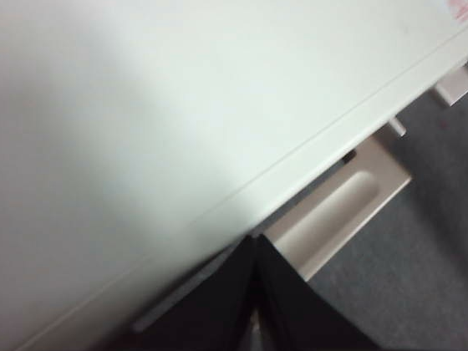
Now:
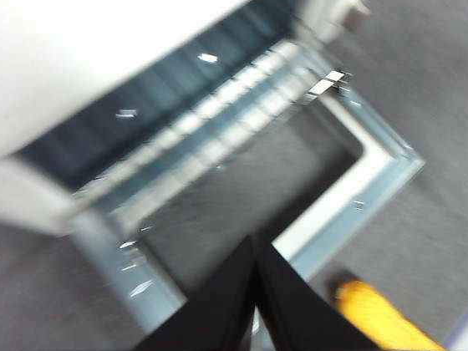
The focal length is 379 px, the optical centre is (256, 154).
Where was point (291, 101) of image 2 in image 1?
hidden
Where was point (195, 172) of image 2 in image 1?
hidden
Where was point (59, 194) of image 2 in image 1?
out of view
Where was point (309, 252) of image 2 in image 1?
out of view
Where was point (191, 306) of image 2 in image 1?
on the gripper
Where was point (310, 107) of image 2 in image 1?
hidden
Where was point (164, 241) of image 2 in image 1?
out of view
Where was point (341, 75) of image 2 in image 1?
hidden
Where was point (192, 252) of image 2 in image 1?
out of view
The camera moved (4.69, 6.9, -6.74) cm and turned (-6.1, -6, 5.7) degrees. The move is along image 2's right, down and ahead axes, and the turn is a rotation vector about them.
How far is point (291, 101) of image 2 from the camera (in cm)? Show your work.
Same point in image 1: hidden, so can't triangulate
Estimated depth ~ 42.7 cm
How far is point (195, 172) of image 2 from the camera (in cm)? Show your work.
Same point in image 1: hidden, so can't triangulate
Estimated depth ~ 38.4 cm
